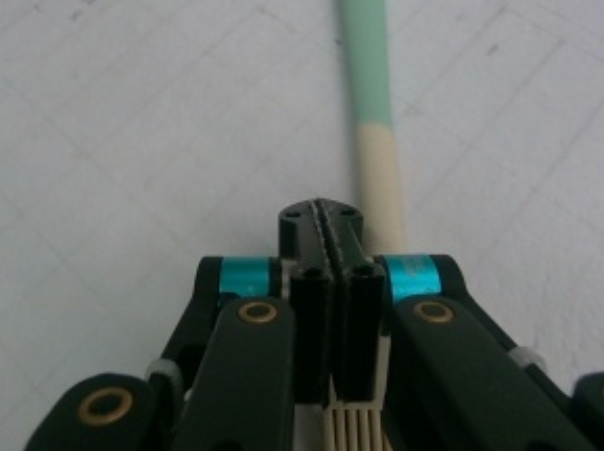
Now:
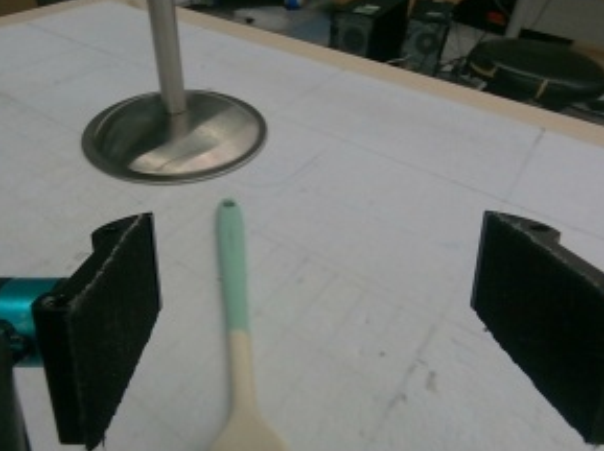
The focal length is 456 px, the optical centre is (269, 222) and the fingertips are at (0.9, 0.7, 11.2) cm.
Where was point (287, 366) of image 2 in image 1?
[470, 212]
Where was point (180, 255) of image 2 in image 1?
out of view
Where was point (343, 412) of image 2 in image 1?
[580, 308]
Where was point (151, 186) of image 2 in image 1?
out of view
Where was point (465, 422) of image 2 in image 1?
out of view
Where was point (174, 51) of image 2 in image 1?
out of view
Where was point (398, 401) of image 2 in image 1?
out of view
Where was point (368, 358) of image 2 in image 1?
out of view
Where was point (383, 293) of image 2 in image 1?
out of view
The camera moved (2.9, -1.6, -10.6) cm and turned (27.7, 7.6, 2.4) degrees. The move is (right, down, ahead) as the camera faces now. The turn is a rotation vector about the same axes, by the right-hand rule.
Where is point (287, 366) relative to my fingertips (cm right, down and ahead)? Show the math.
Match in image 1: (470, 212)
Lens distortion: small
Without the rotation = (470, 212) rotated by (-27.7, -7.6, -2.4) degrees = (422, 435)
Disparity in x = 422 − 287 = 135 px
Pixels from centre = 422 − 269 = 153 px
Depth = (focal length × move right − pixels from centre × move ahead) / disparity = (456 × 2.9 − 153 × (-10.6)) / 135 = (1322.4 − (-1621.8)) / 135 = 2944.2 / 135 = 21.8 cm
Right of the camera = (x − centre x) × depth / focal length = (287 − 269) × 21.8 / 456 = 0.9 cm
Down from the camera = (y − centre y) × depth / focal length = (366 − 222) × 21.8 / 456 = 6.9 cm
From the fingertips = (right, down, depth) − fingertips = (0.9, 6.9, 21.8) − (0.9, 0.7, 11.2) = (0.0, 6.2, 10.6) cm
Between the fingers? no
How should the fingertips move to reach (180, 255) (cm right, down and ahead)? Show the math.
Match in image 1: out of view, so can't triangulate
Depth ≈ 26.6 cm
Right of the camera = (x − centre x) × depth / focal length = (180 − 269) × 26.6 / 456 = -5.2 cm
Down from the camera = (y − centre y) × depth / focal length = (255 − 222) × 26.6 / 456 = 1.9 cm
From the fingertips = (right, down, depth) − fingertips = (-5.2, 1.9, 26.6) − (0.9, 0.7, 11.2) = (-6.1, 1.2, 15.4) cm
Between the fingers? no
